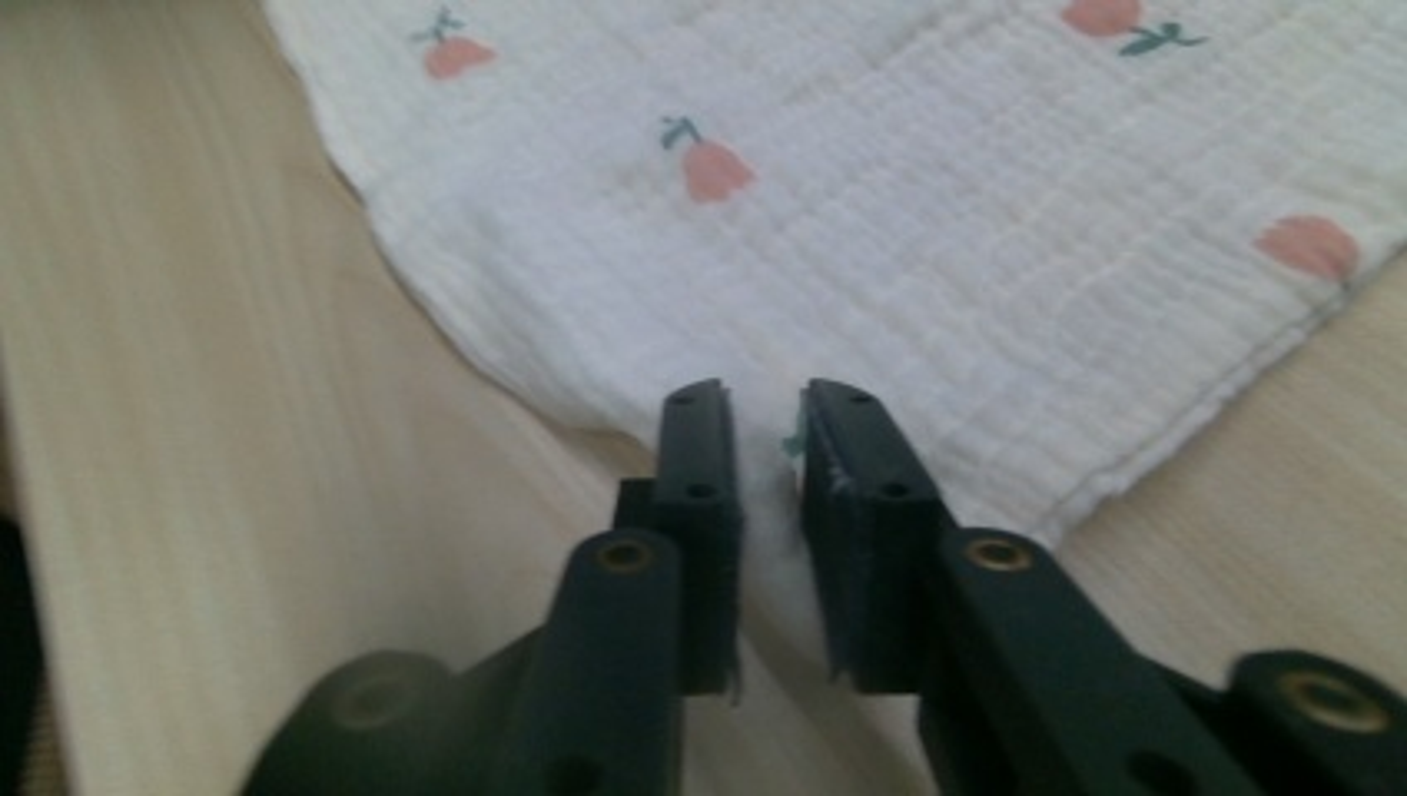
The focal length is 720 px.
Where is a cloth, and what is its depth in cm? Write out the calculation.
Location: (1017, 210)
Endpoints: (409, 288), (1358, 288)
Apparent size = 1358 − 409 = 949 px
Actual size ≈ 17.8 cm
Depth = focal length × actual size ÷ apparent size = 720 × 17.8 ÷ 949 = 13.5 cm
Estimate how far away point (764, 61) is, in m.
0.17
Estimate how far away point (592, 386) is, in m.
0.13
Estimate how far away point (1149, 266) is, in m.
0.13
